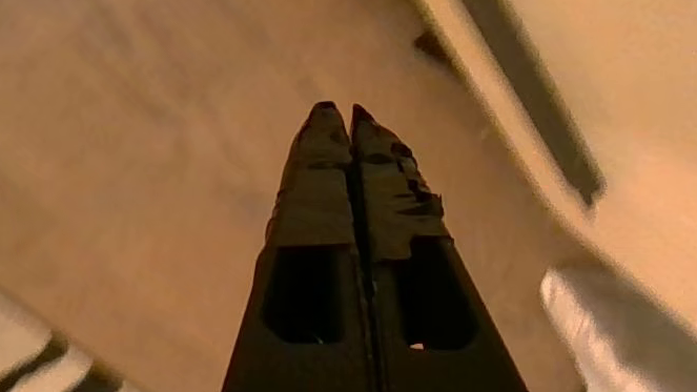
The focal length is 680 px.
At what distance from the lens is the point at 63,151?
1.789 feet

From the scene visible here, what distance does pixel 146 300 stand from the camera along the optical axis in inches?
25.01

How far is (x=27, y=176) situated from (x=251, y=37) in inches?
8.72

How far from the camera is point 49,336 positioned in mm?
614

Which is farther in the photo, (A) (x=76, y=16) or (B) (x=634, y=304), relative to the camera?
(B) (x=634, y=304)

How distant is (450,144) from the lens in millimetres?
686

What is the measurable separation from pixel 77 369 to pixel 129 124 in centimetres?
25.5

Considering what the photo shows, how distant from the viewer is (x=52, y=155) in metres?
0.543

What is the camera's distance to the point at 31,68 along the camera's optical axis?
0.508m

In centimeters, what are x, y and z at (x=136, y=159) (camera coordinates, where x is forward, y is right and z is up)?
(57.2, -18.7, 3.2)

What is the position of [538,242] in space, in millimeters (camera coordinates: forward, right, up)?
(788, 209, -51)

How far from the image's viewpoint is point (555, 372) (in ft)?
2.912

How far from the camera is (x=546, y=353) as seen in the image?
2.853 feet

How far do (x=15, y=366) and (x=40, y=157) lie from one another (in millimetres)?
213

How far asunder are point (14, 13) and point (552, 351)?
712mm

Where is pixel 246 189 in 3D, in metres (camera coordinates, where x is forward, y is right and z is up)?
(0.624, -0.098, 0.006)

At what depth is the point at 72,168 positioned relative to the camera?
55.4 centimetres

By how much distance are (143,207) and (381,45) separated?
0.258 m

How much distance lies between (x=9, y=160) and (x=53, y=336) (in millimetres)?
182
